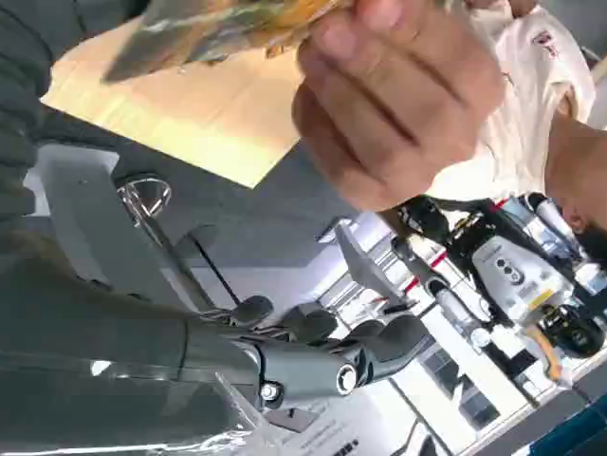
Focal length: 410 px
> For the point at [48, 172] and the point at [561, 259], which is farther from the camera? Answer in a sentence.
That would be the point at [561, 259].
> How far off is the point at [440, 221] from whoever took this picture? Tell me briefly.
Maybe 1.89 m.
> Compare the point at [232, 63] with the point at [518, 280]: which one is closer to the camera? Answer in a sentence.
The point at [232, 63] is the nearer one.
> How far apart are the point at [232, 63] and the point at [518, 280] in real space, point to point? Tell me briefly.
roughly 1.61 m
